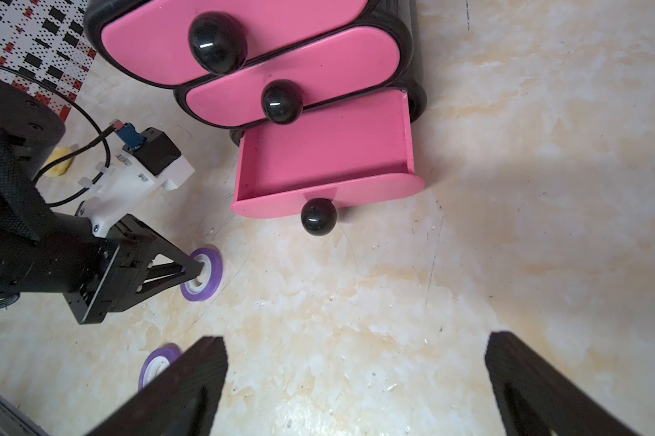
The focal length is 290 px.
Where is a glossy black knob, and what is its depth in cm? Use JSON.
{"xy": [218, 46], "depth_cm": 15.9}
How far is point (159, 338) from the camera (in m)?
0.322
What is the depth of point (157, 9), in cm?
15.8
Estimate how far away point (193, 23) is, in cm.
15.7
